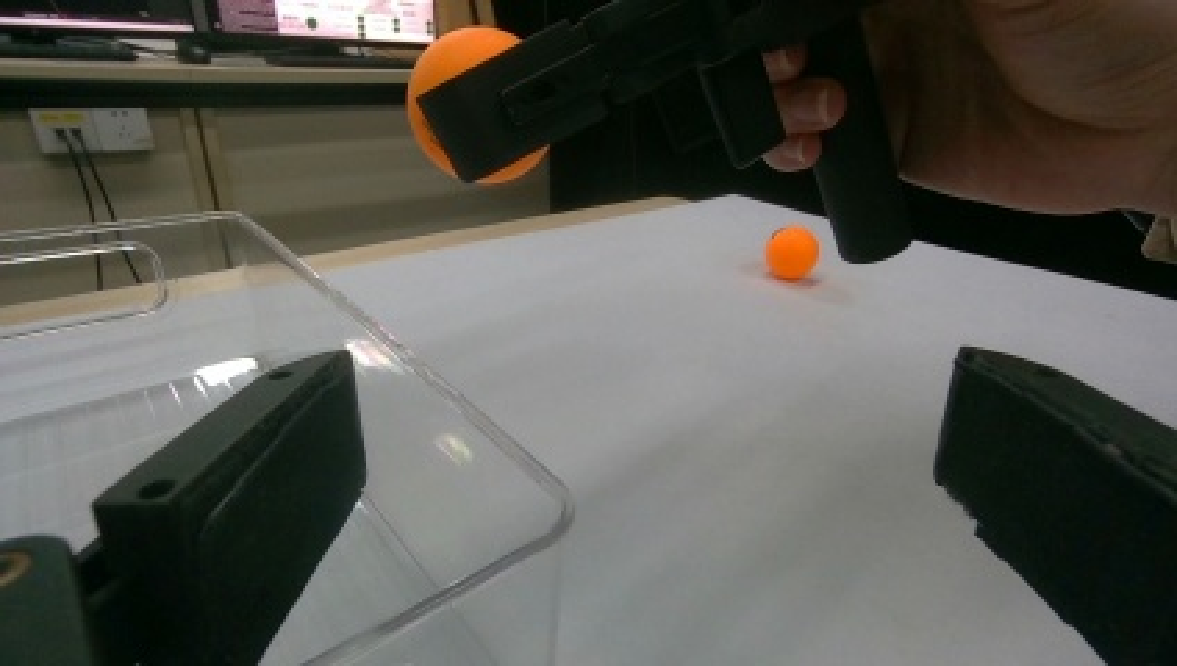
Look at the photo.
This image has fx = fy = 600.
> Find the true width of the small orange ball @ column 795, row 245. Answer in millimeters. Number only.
36
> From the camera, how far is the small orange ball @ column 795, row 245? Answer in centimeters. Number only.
45
